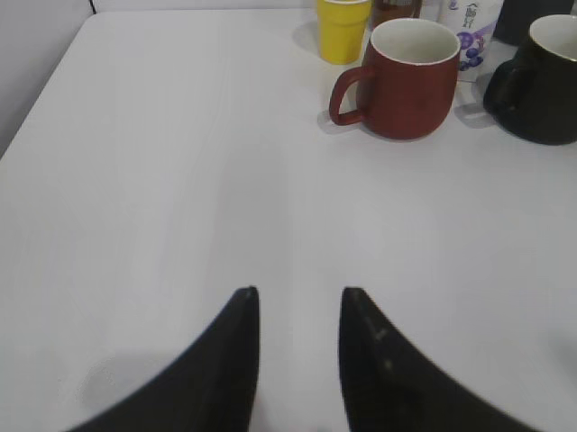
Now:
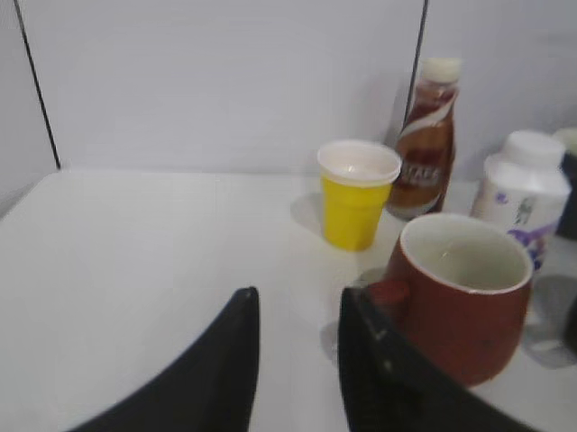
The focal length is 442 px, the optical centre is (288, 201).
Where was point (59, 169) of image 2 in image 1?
[95, 13]
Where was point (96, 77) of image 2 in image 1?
out of view
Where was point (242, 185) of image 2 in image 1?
[250, 19]
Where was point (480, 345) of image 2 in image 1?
[421, 105]
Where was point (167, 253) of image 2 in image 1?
[199, 72]
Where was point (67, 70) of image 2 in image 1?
out of view
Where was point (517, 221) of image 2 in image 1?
[465, 24]
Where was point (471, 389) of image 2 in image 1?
[417, 141]
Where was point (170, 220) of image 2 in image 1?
[196, 48]
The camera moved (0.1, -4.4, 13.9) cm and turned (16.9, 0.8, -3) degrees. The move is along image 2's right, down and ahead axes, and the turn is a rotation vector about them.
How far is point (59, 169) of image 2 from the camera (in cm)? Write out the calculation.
Same point in image 1: (95, 13)
Lens distortion: small
Without the rotation = (95, 13) rotated by (-16.9, -0.8, 3) degrees = (109, 144)
Parallax in x = 109 - 59 = 50 px
Pixels from centre = 109 - 288 = -179 px
Depth = (focal length * move right - pixels from centre * move ahead) / parallax = (442 * 0.1 - (-179) * 13.9) / 50 = (44.2 - (-2488.1)) / 50 = 2532.3 / 50 = 50.6 cm
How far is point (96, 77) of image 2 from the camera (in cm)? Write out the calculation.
Same point in image 1: out of view, so can't triangulate
Estimated depth: about 45.6 cm
